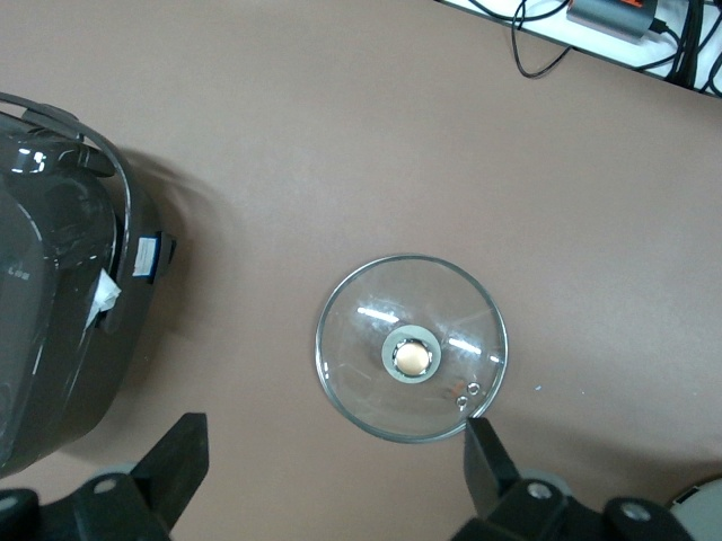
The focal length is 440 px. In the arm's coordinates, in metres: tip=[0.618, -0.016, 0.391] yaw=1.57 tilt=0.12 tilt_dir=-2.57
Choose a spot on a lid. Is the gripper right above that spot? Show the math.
Lid: at (411, 346)
Spot straight below the gripper: (377, 327)
Gap right in the image ≈ 0.039 m
Gap up in the image ≈ -0.016 m
Image right, in the arm's axes = (cos(yaw), sin(yaw)) = (cos(1.57), sin(1.57)) = (0.001, 1.000)
Image up, in the arm's axes = (-sin(yaw), cos(yaw)) = (-1.000, 0.001)
Move = gap right × image right + gap up × image up = 0.039 × (0.001, 1.000) + (-0.016) × (-1.000, 0.001) = (0.016, 0.039) m
New position = tip + move = (0.618, -0.016) + (0.016, 0.039) = (0.634, 0.023) m
Distance to move = √(0.016² + 0.039²) = 0.042 m
Lined up (within 0.02 m)? 0.042 ≥ 0.02, so no
